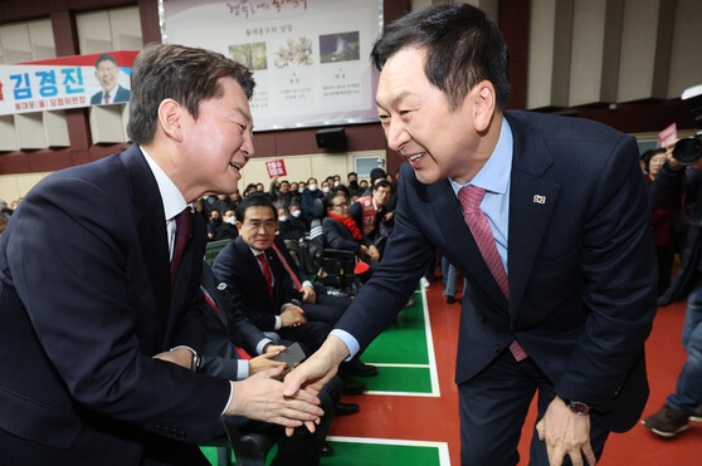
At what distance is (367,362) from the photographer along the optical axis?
404 centimetres

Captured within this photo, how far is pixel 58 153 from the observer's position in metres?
13.1

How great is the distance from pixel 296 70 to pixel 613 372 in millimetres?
12218

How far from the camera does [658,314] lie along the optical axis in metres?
4.86

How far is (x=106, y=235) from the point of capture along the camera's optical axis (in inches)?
38.4

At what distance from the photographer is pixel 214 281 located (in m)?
2.61

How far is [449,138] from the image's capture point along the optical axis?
1232 millimetres

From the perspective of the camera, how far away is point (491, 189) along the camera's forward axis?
4.45 ft

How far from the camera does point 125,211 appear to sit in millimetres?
1037

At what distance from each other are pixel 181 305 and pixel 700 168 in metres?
2.41

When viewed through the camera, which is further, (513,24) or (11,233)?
(513,24)

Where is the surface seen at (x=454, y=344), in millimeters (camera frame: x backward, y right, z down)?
(-4354, 961, 1067)

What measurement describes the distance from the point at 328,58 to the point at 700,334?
11.1 m

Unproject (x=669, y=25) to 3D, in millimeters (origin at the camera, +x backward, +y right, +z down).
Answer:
(-11005, 6905, -4488)

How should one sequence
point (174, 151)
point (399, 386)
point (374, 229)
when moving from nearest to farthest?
point (174, 151), point (399, 386), point (374, 229)

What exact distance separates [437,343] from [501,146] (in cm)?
333

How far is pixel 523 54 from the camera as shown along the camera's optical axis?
1162 centimetres

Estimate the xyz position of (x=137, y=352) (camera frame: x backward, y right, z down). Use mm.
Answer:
(-973, -480, 269)

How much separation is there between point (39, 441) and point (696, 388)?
3.10 m

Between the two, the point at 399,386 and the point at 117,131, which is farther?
the point at 117,131

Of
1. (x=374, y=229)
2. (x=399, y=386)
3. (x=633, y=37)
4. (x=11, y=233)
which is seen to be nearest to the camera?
(x=11, y=233)

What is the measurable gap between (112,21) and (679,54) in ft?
46.6

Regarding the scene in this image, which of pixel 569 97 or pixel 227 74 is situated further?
pixel 569 97
